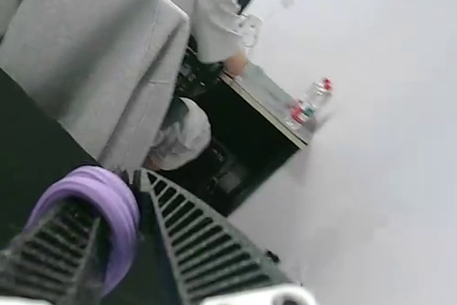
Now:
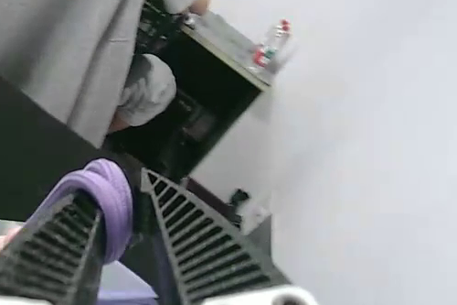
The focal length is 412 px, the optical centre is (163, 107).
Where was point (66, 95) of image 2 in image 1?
[98, 132]
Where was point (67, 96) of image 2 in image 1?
[99, 133]
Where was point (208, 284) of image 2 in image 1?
on the gripper
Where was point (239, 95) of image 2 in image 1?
[274, 151]
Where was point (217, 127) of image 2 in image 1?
[248, 181]
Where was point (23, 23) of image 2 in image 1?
[65, 56]
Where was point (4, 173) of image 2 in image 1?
[25, 206]
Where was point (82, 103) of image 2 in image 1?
[114, 141]
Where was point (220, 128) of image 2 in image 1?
[251, 183]
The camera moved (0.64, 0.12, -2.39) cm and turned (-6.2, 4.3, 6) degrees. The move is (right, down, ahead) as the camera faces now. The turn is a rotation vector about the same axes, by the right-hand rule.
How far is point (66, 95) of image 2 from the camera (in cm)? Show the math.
Match in image 1: (98, 132)
Lens distortion: small
Corrected for the turn = (98, 132) rotated by (6.2, -4.3, -6) degrees = (67, 96)
Shift in x = 67 - 66 = 1 px, too small to triangulate
Depth ≈ 72.8 cm
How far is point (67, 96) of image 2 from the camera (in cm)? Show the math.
Match in image 1: (99, 133)
Lens distortion: small
Corrected for the turn = (99, 133) rotated by (6.2, -4.3, -6) degrees = (68, 97)
Shift in x = 68 - 67 = 1 px, too small to triangulate
Depth ≈ 72.9 cm
